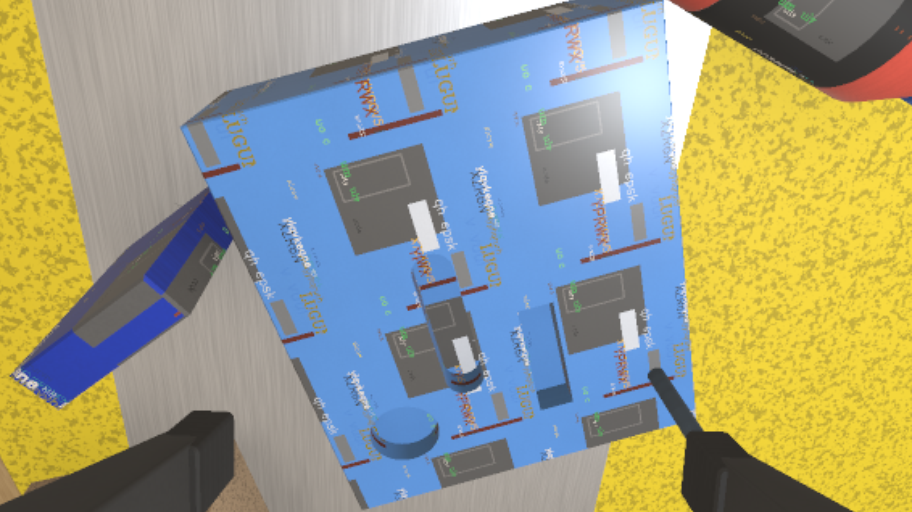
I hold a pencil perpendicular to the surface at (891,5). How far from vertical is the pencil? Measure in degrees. 7
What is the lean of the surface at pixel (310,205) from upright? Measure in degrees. 90
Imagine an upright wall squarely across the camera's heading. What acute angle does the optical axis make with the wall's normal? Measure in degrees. 63
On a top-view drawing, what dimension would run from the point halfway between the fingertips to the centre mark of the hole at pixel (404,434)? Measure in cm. 6.0
